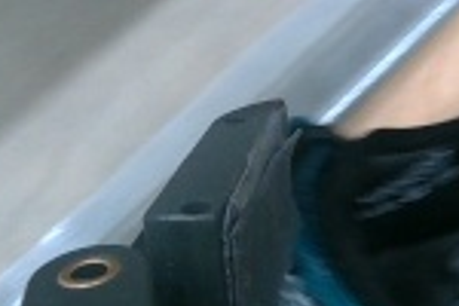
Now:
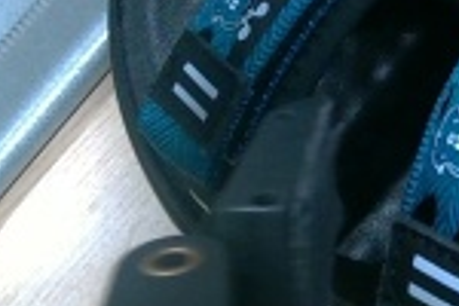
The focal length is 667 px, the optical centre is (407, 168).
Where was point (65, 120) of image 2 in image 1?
out of view
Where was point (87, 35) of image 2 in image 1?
hidden
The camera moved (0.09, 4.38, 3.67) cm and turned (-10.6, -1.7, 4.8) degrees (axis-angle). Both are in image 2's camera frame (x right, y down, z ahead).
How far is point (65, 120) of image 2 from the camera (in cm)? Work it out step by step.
In image 1: out of view, so can't triangulate
Depth ≈ 16.6 cm
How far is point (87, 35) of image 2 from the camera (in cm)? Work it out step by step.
In image 1: hidden, so can't triangulate
Depth ≈ 16.8 cm
